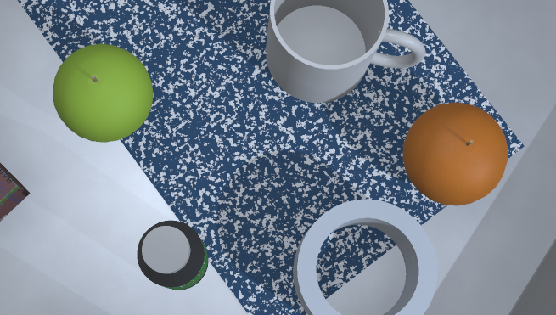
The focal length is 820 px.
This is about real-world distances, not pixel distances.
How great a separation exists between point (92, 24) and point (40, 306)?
0.23 meters

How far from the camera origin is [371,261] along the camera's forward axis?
64.4 centimetres

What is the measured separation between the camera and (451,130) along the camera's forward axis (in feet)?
1.95

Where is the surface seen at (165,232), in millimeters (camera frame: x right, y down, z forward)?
(-71, 48, 522)

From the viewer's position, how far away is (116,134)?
2.002ft

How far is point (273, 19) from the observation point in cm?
57.9

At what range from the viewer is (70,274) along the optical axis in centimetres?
63.4

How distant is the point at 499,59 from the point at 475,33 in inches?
1.17

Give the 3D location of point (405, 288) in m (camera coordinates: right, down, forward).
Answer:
(0.100, 0.102, 0.635)

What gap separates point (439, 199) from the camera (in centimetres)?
61.3

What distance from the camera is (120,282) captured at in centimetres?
63.5

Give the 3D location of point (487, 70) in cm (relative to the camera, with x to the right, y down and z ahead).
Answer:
(17.5, -7.3, 68.1)

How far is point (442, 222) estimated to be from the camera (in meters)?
0.66

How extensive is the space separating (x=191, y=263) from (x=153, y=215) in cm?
11.5

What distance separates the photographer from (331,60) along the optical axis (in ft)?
2.20
